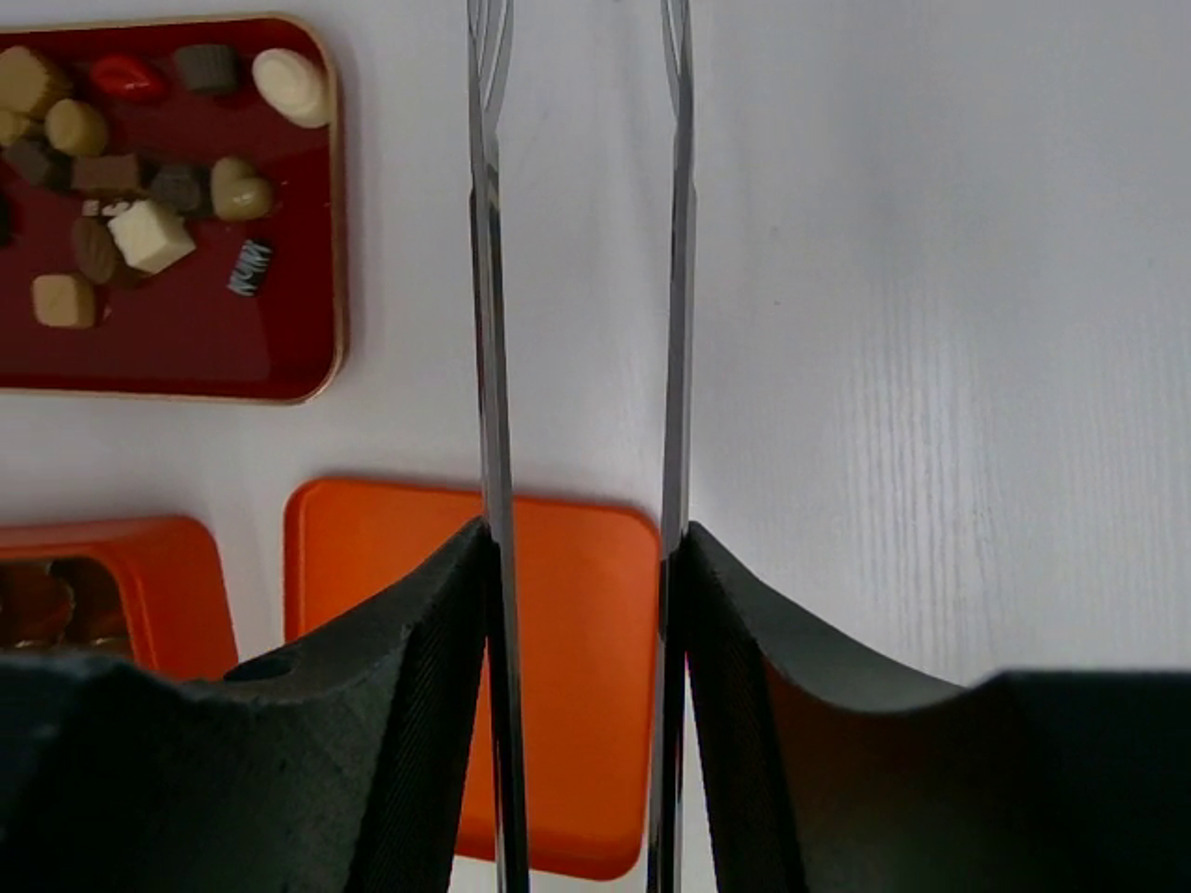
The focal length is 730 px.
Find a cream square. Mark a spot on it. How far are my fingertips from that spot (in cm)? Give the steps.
Where the fingertips would meet: pixel (584, 534), depth ≈ 14.9 cm
Cream square: pixel (151, 233), depth ≈ 33.1 cm
Ahead = object depth - fingertip depth = 33.1 - 14.9 = 18.2 cm
Right of the fingertips ≈ -20.2 cm
Down from the fingertips ≈ -11.5 cm
Distance = √(ahead² + right² + down²) = √(18.2² + (-20.2)² + (-11.5)²) = 29.5 cm
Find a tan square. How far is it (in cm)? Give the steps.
Pixel: (64, 298)
Opposite edges: (34, 301), (95, 301)
Size in pixels = 95 - 34 = 61 px
True size ≈ 2.8 cm
Depth = focal length × true size / size in pixels = 730 × 2.8 / 61 = 33.5 cm
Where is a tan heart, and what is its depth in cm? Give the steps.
Pixel: (242, 196)
Opposite edges: (241, 160), (241, 220)
Size in pixels = 220 - 160 = 60 px
True size ≈ 2.6 cm
Depth = focal length × true size / size in pixels = 730 × 2.6 / 60 = 31.6 cm
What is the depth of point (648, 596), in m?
0.33
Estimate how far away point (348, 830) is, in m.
0.06
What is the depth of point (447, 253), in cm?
32.6
